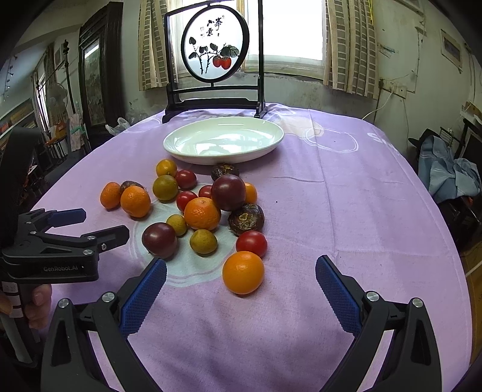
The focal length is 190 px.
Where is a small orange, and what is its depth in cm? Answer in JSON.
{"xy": [243, 270], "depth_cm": 14.5}
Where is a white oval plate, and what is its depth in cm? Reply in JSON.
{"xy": [220, 139], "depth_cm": 40.7}
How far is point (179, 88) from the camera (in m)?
1.130
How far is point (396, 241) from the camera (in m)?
0.182
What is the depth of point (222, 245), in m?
0.203
